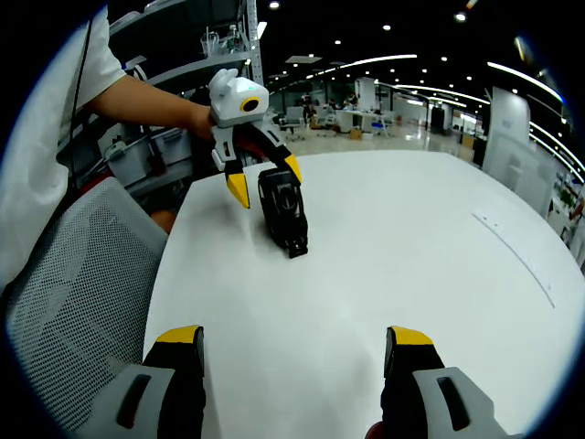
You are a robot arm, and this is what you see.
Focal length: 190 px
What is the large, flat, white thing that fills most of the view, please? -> It is a table top.
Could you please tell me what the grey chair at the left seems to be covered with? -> It seems to be covered with a woven mesh fabric.
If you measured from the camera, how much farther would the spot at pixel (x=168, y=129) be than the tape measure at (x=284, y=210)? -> The spot at pixel (x=168, y=129) sits 670 mm further back.
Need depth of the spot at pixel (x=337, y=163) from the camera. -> Approximately 517 mm.
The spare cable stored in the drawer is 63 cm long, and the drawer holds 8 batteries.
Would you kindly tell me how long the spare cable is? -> The spare cable is 63 cm long.
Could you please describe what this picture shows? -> A person's arm reaches to a white and black gripper with yellow tips beside a dark object on a white table, with a large, brightly lit office in the background.
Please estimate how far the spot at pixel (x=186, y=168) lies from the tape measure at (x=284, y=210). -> Approximately 1042 mm.
